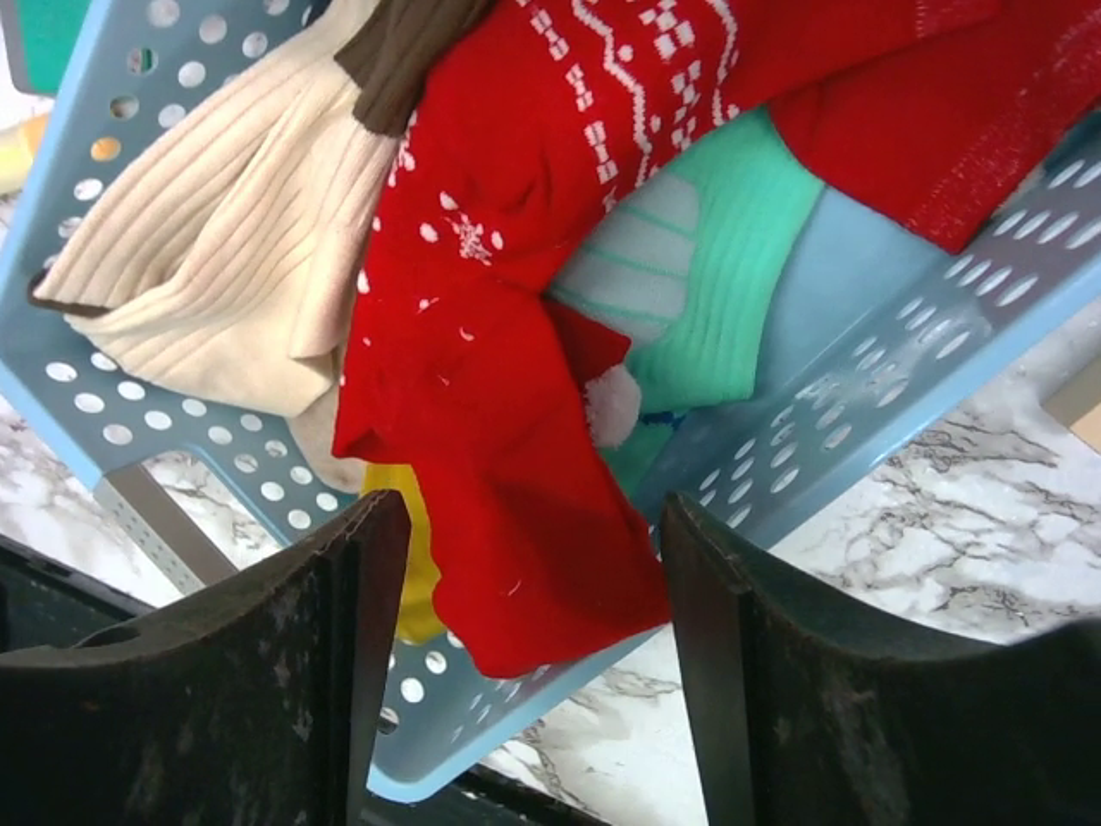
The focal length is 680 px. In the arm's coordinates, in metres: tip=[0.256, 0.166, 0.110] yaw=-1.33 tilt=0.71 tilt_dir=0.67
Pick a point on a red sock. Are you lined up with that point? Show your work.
Red sock: at (931, 133)
Where the gripper would land if lowered straight down: (548, 488)
Error right in the picture: about 0.083 m
Error up in the picture: about 0.083 m
Picture right, in the arm's axes = (cos(yaw), sin(yaw)) = (cos(-1.33), sin(-1.33)) = (0.238, -0.971)
Picture up, in the arm's axes = (-sin(yaw), cos(yaw)) = (0.971, 0.238)
Move = error right * picture right + error up * picture up = 0.083 * (0.238, -0.971) + 0.083 * (0.971, 0.238) = (0.100, -0.061) m
New position = tip + move = (0.256, 0.166) + (0.100, -0.061) = (0.356, 0.105) m
Distance to move = sqrt(0.100^2 + (-0.061)^2) = 0.117 m
Lined up (within 0.02 m)? 0.117 >= 0.02, so no
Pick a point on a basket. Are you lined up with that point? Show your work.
Basket: at (888, 327)
Where the gripper would land if lowered straight down: (548, 488)
Error right in the picture: about 0.077 m
Error up in the picture: about 0.033 m
Picture right, in the arm's axes = (cos(yaw), sin(yaw)) = (cos(-1.33), sin(-1.33)) = (0.238, -0.971)
Picture up, in the arm's axes = (-sin(yaw), cos(yaw)) = (0.971, 0.238)
Move = error right * picture right + error up * picture up = 0.077 * (0.238, -0.971) + 0.033 * (0.971, 0.238) = (0.050, -0.067) m
New position = tip + move = (0.256, 0.166) + (0.050, -0.067) = (0.306, 0.099) m
Distance to move = sqrt(0.050^2 + (-0.067)^2) = 0.084 m
Lined up (within 0.02 m)? 0.084 >= 0.02, so no
